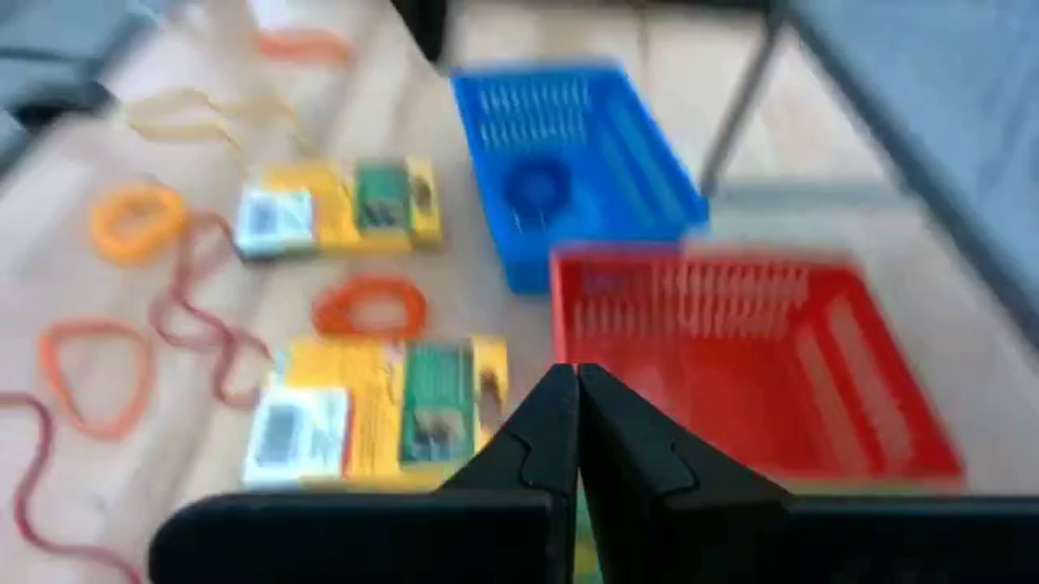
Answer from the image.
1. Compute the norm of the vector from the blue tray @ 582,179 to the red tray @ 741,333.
Roughly 14.8 cm.
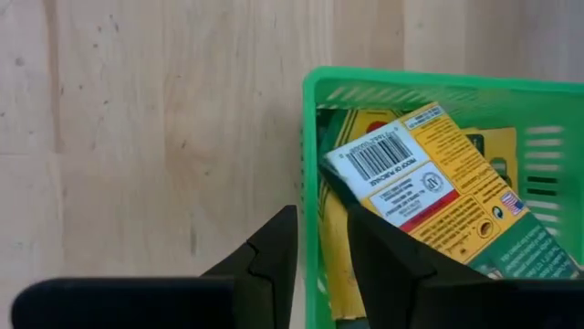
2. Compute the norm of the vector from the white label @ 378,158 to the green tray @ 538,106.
Roughly 10.2 cm.
